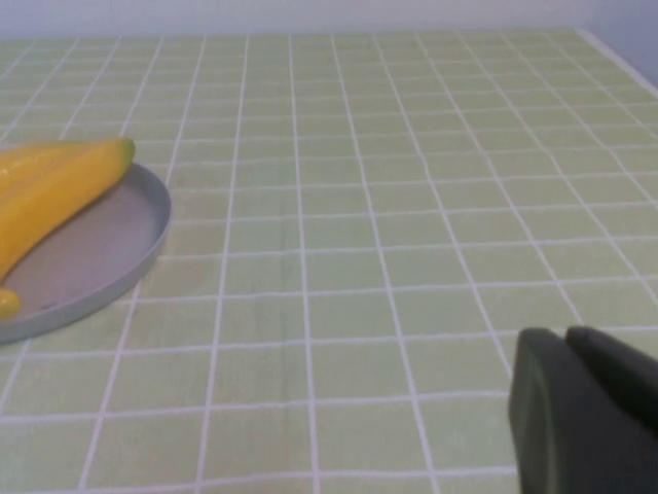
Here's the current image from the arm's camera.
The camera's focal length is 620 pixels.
Of the bananas located at 51,190 and pixel 583,198, is the latter farther from the camera? Answer: Yep.
I want to know how far pixel 109,157 is from the camera. Answer in centimetres. No need to be exact. Answer: That's 45 cm.
Is pixel 16,268 nearer than 20 cm to the camera or not? Answer: Nope.
Report the depth value at pixel 207,439. Answer in centimetres. No need to be exact. Answer: Approximately 30 cm.
Please determine how far apart the bananas located at 51,190 and pixel 109,157 are. Answer in centimetres. No need to be exact. Answer: It comes to 6 cm.
Guess how far pixel 288,349 is from the lens. Answer in centimetres. No need to be exact. Answer: Around 35 cm.
